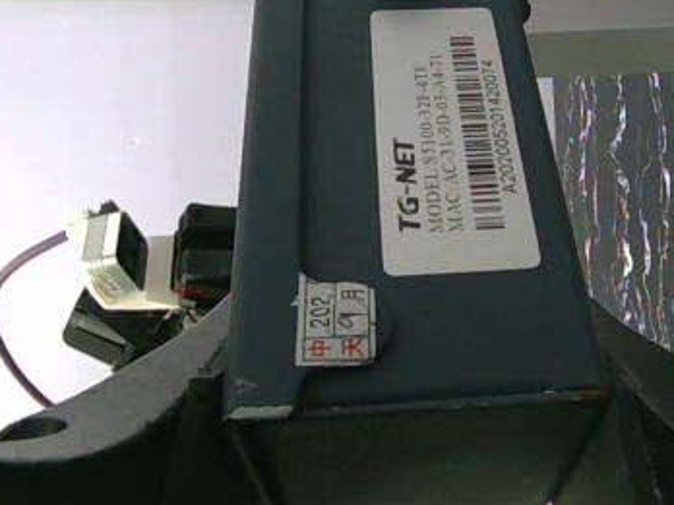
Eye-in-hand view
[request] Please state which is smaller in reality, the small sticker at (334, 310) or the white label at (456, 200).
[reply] the small sticker
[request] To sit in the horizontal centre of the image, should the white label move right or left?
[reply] left
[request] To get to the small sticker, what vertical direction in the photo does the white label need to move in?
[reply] down
